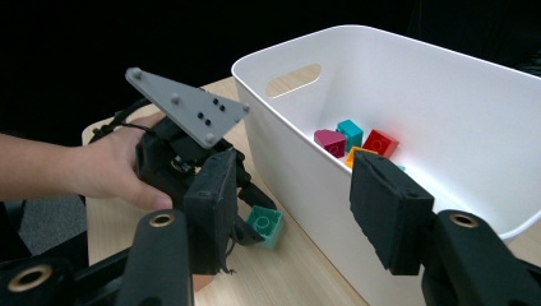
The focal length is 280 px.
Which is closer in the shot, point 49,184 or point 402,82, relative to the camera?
point 49,184

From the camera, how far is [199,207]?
7.1cm

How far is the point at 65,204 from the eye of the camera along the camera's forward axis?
3.789ft

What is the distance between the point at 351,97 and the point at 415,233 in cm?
32.9

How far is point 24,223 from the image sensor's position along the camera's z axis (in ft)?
3.61

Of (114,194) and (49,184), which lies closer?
(114,194)

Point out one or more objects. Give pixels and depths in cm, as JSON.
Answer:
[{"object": "bin", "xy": [445, 115], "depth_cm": 28.4}]

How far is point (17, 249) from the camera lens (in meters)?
0.42

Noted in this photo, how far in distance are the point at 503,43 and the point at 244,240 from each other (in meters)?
1.74

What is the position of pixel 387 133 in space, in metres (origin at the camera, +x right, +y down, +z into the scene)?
(0.151, -0.025, 0.355)

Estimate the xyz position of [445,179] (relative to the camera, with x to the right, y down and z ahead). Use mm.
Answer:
(196, 30, 307)

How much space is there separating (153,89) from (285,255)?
0.20m

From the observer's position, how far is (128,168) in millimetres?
234

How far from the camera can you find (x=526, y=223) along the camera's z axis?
0.406 feet

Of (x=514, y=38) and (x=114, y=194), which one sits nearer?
(x=114, y=194)

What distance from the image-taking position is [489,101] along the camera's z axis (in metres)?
0.24

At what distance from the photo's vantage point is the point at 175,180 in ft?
0.74

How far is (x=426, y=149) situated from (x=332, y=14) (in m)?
0.97
